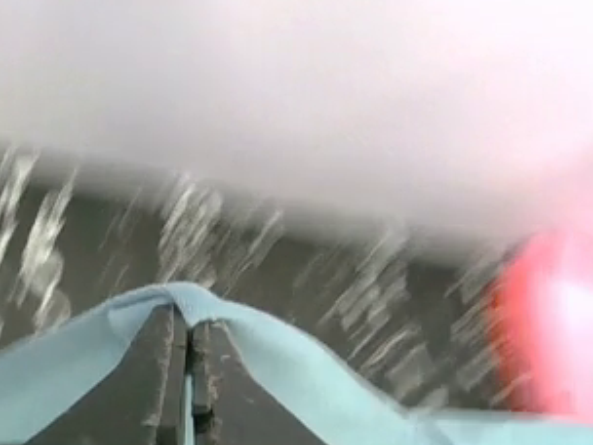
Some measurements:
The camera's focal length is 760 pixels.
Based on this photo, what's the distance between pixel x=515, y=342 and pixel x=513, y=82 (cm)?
About 30.6 centimeters
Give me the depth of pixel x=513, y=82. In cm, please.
About 62.7 centimeters
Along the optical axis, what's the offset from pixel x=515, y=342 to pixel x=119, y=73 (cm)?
About -24.4 centimeters
